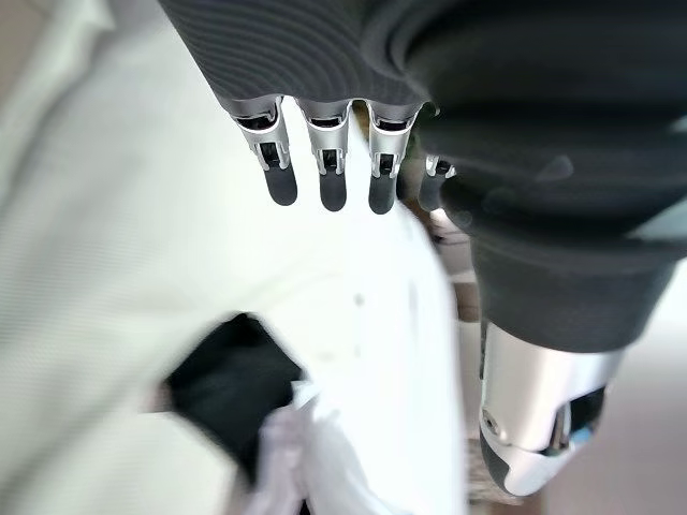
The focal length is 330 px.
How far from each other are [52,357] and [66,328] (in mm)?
23

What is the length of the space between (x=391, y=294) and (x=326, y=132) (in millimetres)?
734

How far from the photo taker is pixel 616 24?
39 mm

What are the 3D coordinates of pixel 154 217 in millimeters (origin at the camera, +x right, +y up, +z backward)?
(-186, 58, -311)

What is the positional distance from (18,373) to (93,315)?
0.200 feet

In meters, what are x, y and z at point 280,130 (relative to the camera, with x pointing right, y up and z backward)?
(-0.031, 0.061, -0.137)

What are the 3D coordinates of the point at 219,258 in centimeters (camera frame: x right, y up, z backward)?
(-13.9, 2.2, -34.1)

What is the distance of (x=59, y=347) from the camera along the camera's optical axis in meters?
0.258

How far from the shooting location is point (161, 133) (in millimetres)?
338

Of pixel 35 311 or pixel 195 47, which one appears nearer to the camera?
pixel 195 47

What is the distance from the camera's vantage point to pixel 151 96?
13.76 inches

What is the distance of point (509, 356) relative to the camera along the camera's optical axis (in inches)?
2.78

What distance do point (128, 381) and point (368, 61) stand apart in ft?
0.992

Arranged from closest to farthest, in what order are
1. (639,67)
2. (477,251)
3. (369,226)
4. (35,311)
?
(639,67) < (477,251) < (35,311) < (369,226)

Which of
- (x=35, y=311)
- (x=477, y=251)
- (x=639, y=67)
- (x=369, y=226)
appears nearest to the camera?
(x=639, y=67)

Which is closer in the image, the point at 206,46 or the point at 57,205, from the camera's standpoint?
the point at 206,46

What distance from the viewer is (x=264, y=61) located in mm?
76

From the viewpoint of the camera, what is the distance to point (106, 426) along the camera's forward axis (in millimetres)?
257

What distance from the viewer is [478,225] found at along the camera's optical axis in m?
0.061

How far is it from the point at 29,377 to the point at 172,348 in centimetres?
9.5

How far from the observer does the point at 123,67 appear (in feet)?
1.182

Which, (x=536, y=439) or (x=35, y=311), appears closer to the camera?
(x=536, y=439)
